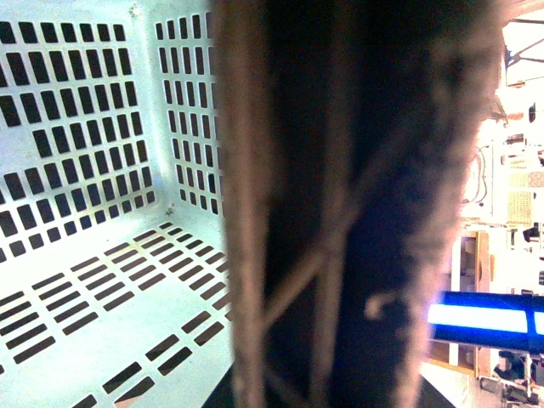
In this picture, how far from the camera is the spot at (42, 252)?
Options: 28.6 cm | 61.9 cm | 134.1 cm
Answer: 28.6 cm
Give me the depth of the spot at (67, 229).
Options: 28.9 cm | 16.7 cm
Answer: 28.9 cm
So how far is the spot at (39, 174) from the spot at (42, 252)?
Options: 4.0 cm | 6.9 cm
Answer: 6.9 cm
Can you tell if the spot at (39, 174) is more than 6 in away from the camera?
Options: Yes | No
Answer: Yes
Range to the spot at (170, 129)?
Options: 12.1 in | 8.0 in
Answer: 12.1 in
